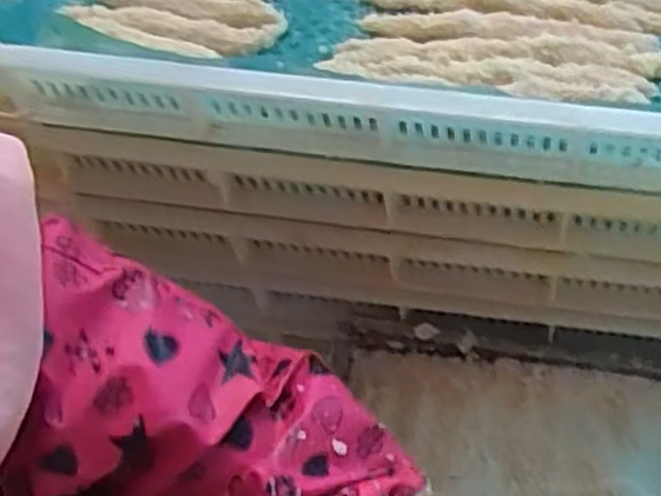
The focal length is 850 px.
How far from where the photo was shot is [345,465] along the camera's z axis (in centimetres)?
35.7

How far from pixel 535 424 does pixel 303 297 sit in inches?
6.91

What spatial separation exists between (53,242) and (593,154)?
253 mm

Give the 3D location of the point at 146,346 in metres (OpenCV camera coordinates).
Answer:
(-0.067, 0.037, 0.338)

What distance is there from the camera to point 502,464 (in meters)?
0.516

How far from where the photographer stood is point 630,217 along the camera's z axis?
1.449 ft

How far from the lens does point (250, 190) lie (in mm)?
513

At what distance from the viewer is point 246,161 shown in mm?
477

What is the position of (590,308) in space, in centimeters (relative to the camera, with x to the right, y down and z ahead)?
(16.2, 3.8, 50.8)

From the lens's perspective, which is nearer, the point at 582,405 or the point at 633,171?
the point at 633,171

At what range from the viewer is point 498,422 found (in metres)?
0.535

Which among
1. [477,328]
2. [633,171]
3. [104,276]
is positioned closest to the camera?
[104,276]

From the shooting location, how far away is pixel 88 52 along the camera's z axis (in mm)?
454

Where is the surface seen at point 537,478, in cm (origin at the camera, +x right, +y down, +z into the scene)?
(12.7, 14.2, 50.8)

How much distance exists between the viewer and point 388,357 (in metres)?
0.585

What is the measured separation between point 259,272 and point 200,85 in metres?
0.162

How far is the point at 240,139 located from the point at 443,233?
0.126 m

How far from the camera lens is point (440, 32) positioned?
0.480 metres

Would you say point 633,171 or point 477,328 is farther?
point 477,328

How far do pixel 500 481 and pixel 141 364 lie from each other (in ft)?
0.876

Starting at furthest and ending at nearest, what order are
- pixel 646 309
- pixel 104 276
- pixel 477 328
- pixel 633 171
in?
pixel 477 328
pixel 646 309
pixel 633 171
pixel 104 276

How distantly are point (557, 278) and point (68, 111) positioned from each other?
0.971 ft

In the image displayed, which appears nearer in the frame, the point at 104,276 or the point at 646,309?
the point at 104,276
